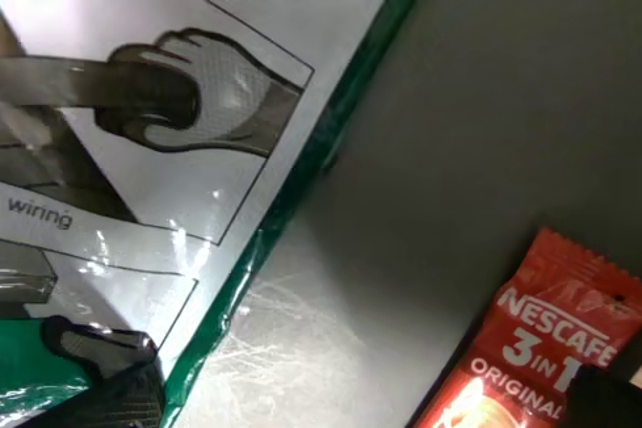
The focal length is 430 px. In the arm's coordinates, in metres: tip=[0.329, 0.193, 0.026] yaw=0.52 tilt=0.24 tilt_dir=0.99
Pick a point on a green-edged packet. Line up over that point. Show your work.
Green-edged packet: pixel (134, 145)
Going straight down, the gripper lands at: (349, 367)
Offset right in the image ≈ -0.041 m
Offset up in the image ≈ 0.053 m
Image right, in the arm's axes = (cos(yaw), sin(yaw)) = (cos(0.52), sin(0.52)) = (0.868, 0.497)
Image up, in the arm's axes = (-sin(yaw), cos(yaw)) = (-0.497, 0.868)
Move = offset right × image right + offset up × image up = -0.041 × (0.868, 0.497) + 0.053 × (-0.497, 0.868) = (-0.062, 0.026) m
Target = tip + move = (0.329, 0.193) + (-0.062, 0.026) = (0.267, 0.219) m
Length of the move = √((-0.062)² + 0.026²) = 0.067 m
Lined up to begin with (within 0.02 m)? 0.067 ≥ 0.02, so no
